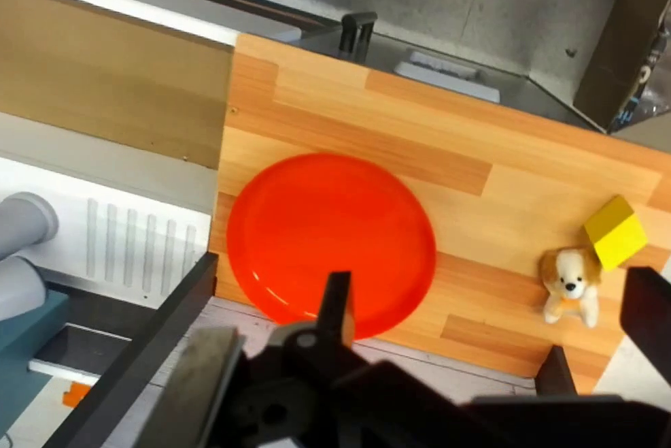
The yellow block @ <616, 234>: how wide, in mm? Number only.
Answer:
38
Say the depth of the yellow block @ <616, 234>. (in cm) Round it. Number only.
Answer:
40
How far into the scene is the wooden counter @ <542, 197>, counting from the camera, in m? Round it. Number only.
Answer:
0.42
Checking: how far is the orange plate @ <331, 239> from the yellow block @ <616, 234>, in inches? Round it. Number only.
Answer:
10
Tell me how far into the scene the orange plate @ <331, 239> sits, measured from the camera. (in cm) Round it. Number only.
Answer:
45
